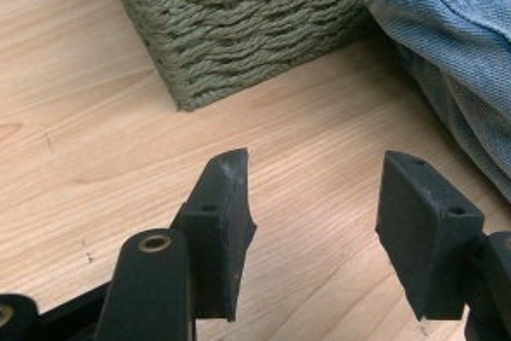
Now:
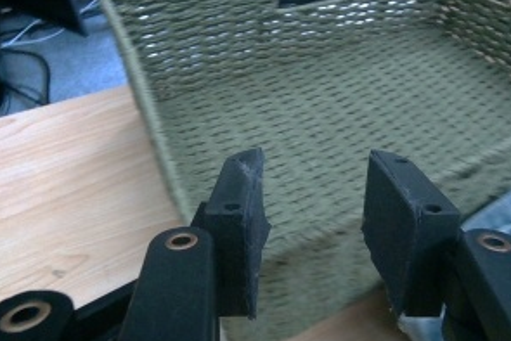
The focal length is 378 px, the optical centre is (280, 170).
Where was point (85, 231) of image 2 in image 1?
[15, 95]
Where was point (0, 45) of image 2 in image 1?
out of view
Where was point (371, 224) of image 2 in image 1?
on the gripper
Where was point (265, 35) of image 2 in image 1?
out of view
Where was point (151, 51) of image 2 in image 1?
out of view
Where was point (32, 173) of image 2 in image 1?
out of view
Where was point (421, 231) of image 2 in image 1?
on the gripper
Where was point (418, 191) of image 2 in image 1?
on the gripper
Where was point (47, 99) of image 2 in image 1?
hidden
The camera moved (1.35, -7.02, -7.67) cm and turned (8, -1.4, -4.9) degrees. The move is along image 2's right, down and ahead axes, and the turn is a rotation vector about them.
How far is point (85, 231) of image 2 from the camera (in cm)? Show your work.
Same point in image 1: (15, 95)
Lens distortion: small
With the camera's turn undone = (15, 95) rotated by (-8, 1.4, 4.9) degrees = (39, 128)
Shift in y = 128 − 231 = -103 px
Pixels from centre = 128 − 170 = -42 px
Depth = (focal length × move down − pixels from centre × move ahead) / shift = (378 × (-7.02) − (-42) × (-7.67)) / (-103) = (-2653.56 − 322.14) / (-103) = -2975.7 / (-103) = 28.9 cm
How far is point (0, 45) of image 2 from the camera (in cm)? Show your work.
Same point in image 1: out of view, so can't triangulate
Depth ≈ 157.5 cm
